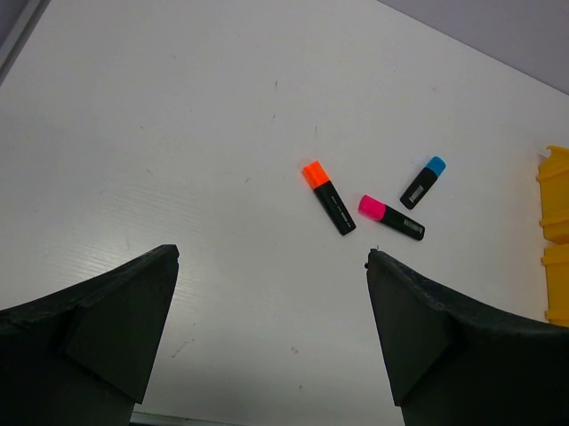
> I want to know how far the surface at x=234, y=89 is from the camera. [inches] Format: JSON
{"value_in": 18.6}
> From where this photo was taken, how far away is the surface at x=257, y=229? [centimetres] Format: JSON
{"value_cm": 42.6}
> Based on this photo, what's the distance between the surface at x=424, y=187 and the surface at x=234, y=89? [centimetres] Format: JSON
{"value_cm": 30.8}
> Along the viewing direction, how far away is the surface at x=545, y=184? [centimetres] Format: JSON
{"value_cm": 61.6}
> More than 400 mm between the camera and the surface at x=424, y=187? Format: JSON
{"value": true}
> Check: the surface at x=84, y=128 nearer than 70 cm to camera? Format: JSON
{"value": true}
